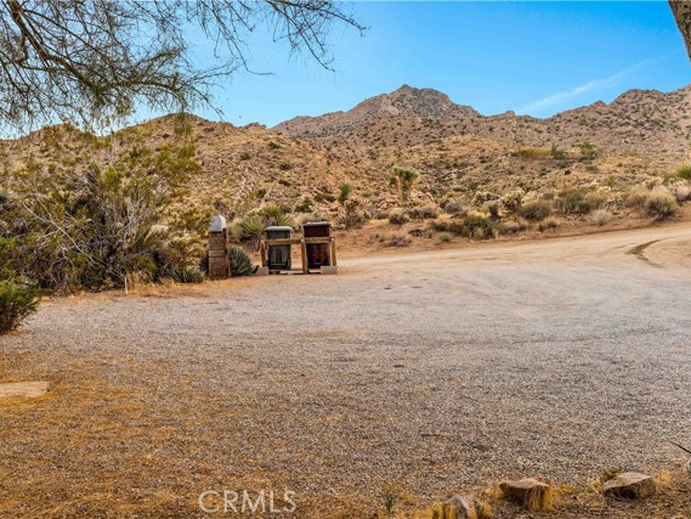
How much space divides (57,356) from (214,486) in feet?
13.3

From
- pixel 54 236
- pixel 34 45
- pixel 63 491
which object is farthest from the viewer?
pixel 54 236

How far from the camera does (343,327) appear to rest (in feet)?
28.5

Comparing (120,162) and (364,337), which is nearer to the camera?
(364,337)

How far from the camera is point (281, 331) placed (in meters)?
8.37

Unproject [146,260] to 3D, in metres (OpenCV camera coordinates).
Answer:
(-4.13, 0.02, 13.50)

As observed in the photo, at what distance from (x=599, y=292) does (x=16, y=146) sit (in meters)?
10.4

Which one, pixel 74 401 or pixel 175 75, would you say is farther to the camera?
pixel 175 75

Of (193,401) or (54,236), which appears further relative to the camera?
(54,236)

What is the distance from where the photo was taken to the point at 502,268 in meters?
17.9

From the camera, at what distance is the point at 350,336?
7994 millimetres

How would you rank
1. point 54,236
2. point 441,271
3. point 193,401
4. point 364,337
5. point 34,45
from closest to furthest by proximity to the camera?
point 193,401 < point 34,45 < point 364,337 < point 54,236 < point 441,271

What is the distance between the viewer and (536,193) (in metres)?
36.5

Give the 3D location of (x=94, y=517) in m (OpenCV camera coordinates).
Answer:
(-1.12, 1.14, 2.89)

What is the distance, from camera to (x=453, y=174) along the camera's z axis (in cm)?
5954

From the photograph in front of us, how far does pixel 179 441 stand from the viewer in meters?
3.90

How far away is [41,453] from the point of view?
3.70 m

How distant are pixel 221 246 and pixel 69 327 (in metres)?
8.18

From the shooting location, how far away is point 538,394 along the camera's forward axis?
201 inches

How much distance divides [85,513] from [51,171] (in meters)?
11.6

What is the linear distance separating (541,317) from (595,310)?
1.29m

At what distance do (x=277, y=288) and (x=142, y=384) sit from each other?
894 cm

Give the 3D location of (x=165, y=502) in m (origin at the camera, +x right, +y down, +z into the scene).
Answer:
(-0.83, 1.13, 3.02)
